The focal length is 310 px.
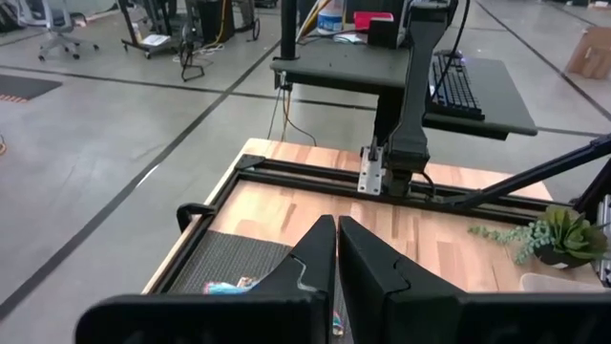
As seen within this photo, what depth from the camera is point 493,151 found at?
2.262 metres

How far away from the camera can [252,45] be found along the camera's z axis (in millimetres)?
4201

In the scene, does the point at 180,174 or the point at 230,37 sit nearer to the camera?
the point at 180,174

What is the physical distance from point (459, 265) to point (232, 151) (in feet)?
6.317

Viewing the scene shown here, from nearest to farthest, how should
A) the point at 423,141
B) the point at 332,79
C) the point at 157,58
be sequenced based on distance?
the point at 423,141 → the point at 332,79 → the point at 157,58

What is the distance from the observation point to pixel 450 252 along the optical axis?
22.83 inches

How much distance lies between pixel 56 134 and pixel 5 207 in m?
0.834

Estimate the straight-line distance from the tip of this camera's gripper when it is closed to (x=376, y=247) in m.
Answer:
0.031

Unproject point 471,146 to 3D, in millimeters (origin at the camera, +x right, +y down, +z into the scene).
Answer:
(1221, -213, 2306)

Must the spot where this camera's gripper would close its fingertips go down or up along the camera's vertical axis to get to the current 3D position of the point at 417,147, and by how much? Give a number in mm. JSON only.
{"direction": "up", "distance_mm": 71}

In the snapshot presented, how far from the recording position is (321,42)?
1114 millimetres

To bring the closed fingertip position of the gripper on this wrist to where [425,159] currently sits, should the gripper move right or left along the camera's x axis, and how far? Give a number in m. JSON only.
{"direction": "right", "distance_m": 0.212}

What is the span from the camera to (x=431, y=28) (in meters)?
0.567

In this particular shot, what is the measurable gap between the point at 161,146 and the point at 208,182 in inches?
24.45

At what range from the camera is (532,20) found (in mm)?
5135

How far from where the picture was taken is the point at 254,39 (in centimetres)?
439.9

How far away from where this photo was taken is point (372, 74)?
2.970 feet

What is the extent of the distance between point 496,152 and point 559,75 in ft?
6.975

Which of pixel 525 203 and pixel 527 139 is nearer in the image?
pixel 525 203

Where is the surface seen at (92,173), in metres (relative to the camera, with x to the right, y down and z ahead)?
(-1.454, -0.011, 2.061)

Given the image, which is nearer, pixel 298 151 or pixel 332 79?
pixel 298 151

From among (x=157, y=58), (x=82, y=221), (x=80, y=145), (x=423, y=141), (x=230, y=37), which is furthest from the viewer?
(x=230, y=37)

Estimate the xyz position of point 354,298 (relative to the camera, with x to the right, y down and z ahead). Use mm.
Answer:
(12, 33, 81)

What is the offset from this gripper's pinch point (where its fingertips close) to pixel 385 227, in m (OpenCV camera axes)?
(0.146, 0.088, 0.517)

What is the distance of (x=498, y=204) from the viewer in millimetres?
670

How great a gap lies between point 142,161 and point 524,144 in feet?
9.256

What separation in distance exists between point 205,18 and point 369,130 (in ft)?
8.844
